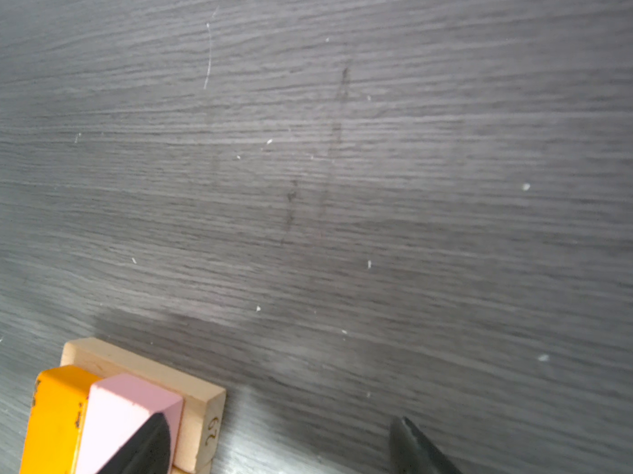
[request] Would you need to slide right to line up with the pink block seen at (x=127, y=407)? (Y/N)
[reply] N
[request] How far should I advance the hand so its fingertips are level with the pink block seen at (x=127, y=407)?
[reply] approximately 0.3 inches
